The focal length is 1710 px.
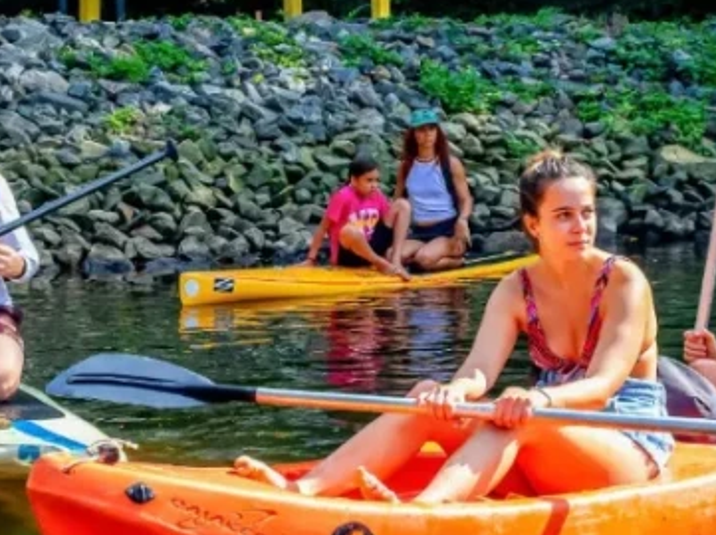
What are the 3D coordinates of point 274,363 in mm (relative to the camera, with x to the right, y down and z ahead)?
(-405, 465, 8315)

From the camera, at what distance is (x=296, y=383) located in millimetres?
7767

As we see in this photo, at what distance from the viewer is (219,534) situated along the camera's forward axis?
399cm

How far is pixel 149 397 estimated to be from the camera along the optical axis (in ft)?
16.0

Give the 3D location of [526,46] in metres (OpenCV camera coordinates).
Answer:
(1.69, -2.23, 17.37)

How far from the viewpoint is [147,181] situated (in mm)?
13316

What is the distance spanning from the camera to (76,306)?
1064cm

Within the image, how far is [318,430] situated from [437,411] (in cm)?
238

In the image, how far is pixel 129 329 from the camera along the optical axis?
9596 mm

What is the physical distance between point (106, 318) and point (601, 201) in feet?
18.1

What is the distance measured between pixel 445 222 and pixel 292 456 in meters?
5.26

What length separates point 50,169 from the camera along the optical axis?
13.2 m

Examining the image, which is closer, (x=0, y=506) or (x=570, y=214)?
(x=570, y=214)

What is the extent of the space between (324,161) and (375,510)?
33.1 feet

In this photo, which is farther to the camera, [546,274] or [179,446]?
[179,446]

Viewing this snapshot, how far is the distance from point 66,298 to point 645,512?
695 cm

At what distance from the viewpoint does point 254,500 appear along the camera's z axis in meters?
4.01

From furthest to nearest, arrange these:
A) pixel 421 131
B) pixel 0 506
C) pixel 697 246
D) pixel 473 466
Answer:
pixel 697 246, pixel 421 131, pixel 0 506, pixel 473 466

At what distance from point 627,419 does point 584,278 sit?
0.44 metres

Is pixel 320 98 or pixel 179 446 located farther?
pixel 320 98

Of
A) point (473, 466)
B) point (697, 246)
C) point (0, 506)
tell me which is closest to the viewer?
point (473, 466)

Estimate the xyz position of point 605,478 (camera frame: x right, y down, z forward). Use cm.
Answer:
(66, 56, 469)

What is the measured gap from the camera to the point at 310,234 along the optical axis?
13352mm
